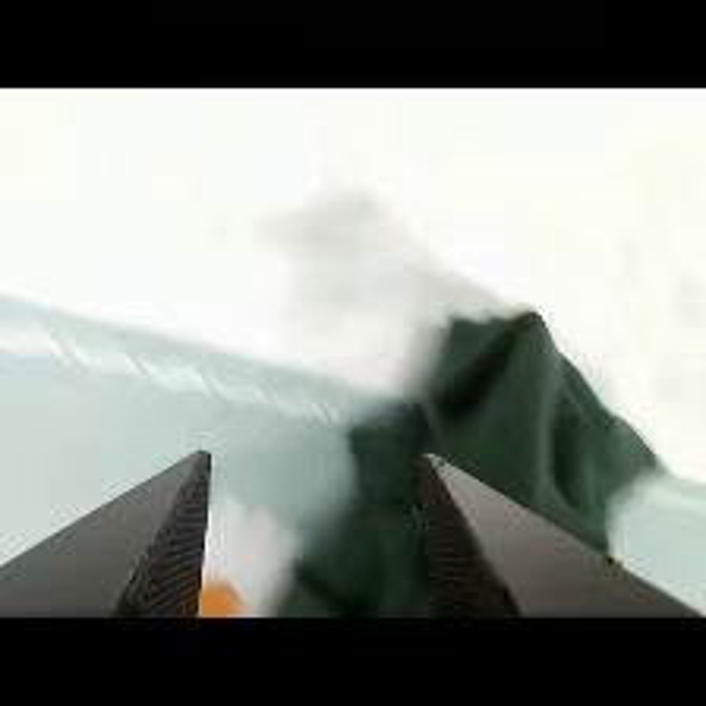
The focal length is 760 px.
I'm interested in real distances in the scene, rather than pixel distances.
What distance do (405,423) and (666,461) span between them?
9.26 inches

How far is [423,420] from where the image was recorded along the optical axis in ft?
1.407

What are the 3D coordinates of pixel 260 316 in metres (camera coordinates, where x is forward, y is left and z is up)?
(0.376, 0.034, 0.024)

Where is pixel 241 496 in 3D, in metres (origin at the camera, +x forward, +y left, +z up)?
(0.370, 0.043, -0.064)

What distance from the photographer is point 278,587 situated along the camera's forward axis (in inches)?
15.01

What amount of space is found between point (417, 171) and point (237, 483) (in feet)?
0.658

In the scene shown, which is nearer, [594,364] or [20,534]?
[20,534]

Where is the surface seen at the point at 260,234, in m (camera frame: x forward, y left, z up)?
(0.377, 0.034, 0.065)

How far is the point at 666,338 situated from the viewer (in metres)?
0.537

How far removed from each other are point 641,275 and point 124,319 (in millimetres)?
359

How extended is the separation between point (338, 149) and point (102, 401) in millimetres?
181

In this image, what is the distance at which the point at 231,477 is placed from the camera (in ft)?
1.204

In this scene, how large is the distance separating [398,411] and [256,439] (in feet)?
0.287

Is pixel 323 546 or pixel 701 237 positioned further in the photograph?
pixel 701 237

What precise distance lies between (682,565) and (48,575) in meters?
0.572

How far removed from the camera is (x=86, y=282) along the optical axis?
33.3 centimetres

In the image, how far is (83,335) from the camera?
331 mm

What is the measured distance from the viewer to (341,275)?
40.1 centimetres

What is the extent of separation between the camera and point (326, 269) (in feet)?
1.298

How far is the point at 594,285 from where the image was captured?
49.9 cm
